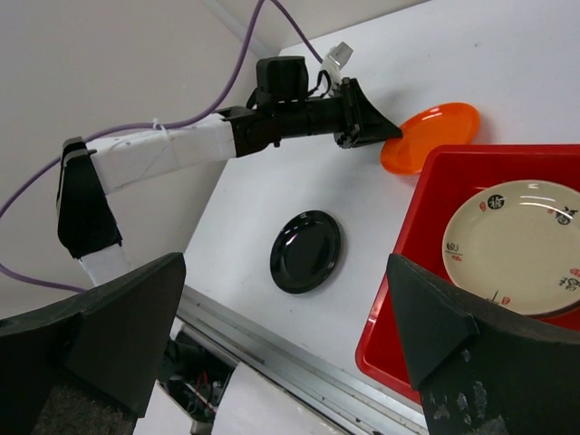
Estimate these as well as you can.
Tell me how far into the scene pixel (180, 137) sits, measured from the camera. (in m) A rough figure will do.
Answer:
It's 0.45 meters away.
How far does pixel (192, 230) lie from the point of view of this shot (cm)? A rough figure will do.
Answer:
It's roughly 94 centimeters from the lens.
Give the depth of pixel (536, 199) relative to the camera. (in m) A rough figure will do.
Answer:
Pixel (536, 199) sits about 0.38 meters away.
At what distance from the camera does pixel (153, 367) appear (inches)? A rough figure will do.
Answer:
Looks like 5 inches.
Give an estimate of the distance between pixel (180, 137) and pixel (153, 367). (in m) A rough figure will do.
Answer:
Roughly 0.38 meters in a straight line.
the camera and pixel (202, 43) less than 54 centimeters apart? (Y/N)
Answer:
N
